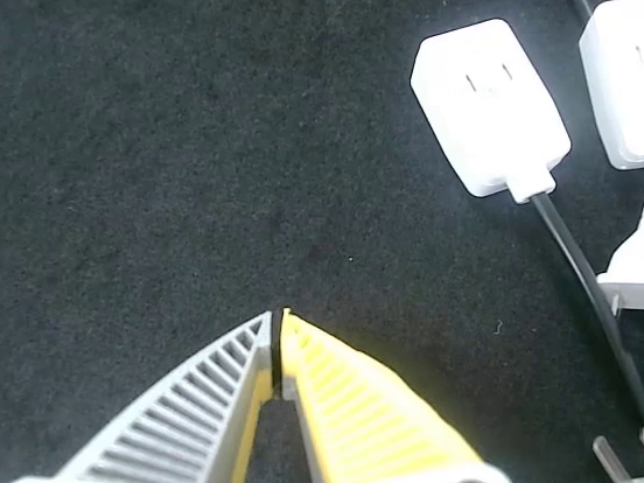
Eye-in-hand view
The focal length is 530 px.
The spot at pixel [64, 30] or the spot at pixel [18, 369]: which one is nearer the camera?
The spot at pixel [18, 369].
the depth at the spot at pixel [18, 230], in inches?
6.4 in.
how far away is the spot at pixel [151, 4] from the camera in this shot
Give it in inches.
7.4 in.
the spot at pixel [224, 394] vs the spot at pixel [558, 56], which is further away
The spot at pixel [558, 56].
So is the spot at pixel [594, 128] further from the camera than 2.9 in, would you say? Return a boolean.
True
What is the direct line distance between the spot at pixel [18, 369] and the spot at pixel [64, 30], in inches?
4.5 in.
